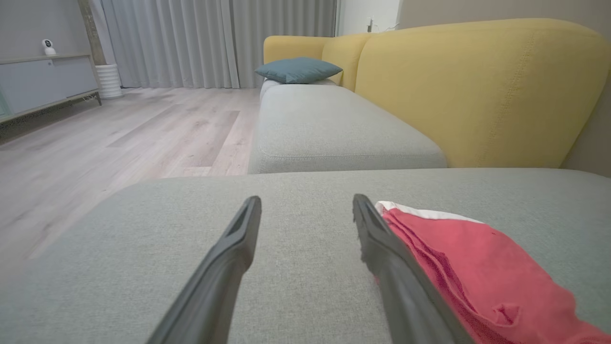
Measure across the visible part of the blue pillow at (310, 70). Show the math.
Physical size ≈ 64.3 cm
Edges: (256, 70), (342, 70)
Size in pixels = 342 - 256 = 86 px
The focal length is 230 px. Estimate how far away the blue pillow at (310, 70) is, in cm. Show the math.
Distance = focal length * physical size / size in pixels = 230 * 64.3 / 86 = 172.0 cm
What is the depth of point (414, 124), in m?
0.871
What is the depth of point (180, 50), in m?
3.115
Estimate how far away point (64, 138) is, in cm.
152.1
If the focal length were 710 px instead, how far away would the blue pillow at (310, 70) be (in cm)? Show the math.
Distance = focal length * physical size / size in pixels = 710 * 64.3 / 86 = 530.8 cm
